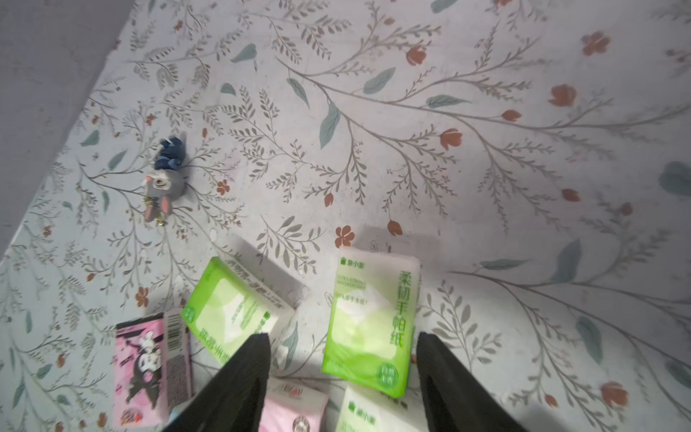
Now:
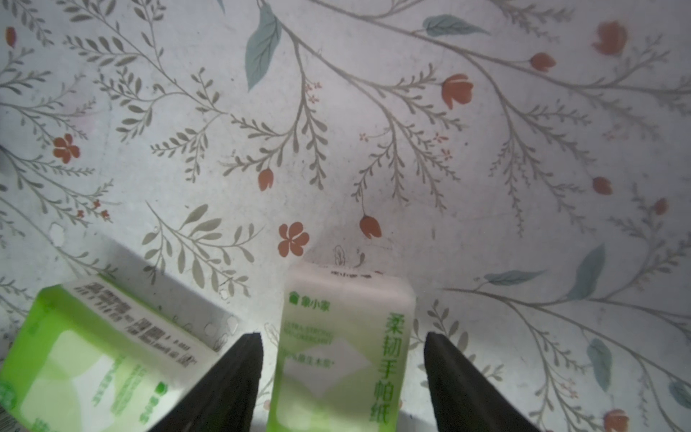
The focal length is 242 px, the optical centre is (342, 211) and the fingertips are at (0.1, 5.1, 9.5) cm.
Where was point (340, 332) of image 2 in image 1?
[370, 282]
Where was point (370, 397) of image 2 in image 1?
[390, 326]
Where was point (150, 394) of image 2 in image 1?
[261, 318]
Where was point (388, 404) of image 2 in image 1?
[402, 333]
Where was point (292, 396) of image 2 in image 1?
[341, 322]
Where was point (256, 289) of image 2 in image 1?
[320, 269]
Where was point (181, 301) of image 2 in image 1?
[275, 275]
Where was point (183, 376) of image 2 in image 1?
[278, 312]
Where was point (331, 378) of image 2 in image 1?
[365, 312]
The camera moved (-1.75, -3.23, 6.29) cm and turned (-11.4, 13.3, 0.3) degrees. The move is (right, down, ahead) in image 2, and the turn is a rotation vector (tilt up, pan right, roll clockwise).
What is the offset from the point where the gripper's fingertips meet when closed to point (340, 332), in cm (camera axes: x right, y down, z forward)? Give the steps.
Same point in image 1: (370, 282)
Lens distortion: small
With the camera's turn undone = (370, 282) rotated by (11.4, -13.3, -0.3) degrees = (314, 232)
Parallax in y = 232 - 332 = -100 px
Pixels from centre = 232 - 211 = 21 px
Depth = (focal length * move down - pixels from centre * move ahead) / parallax = (242 * (-3.23) - 21 * 6.29) / (-100) = (-781.66 - 132.09) / (-100) = -913.75 / (-100) = 9.1 cm
Right of the camera ≈ -0.1 cm
Down from the camera ≈ 4.3 cm
From the fingertips = (right, down, depth) - fingertips = (-0.1, 4.3, 9.1) - (0.1, 5.1, 9.5) = (-0.2, -0.8, -0.4) cm
Between the fingers? yes
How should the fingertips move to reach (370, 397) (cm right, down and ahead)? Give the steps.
Same point in image 1: (390, 326)
Lens distortion: small
With the camera's turn undone = (390, 326) rotated by (11.4, -13.3, -0.3) degrees = (332, 270)
Parallax in y = 270 - 397 = -127 px
Pixels from centre = 270 - 211 = 59 px
Depth = (focal length * move down - pixels from centre * move ahead) / parallax = (242 * (-3.23) - 59 * 6.29) / (-127) = (-781.66 - 371.11) / (-127) = -1152.77 / (-127) = 9.1 cm
Right of the camera ≈ 1.1 cm
Down from the camera ≈ 6.5 cm
From the fingertips = (right, down, depth) - fingertips = (1.1, 6.5, 9.1) - (0.1, 5.1, 9.5) = (1.0, 1.4, -0.4) cm
Between the fingers? maybe
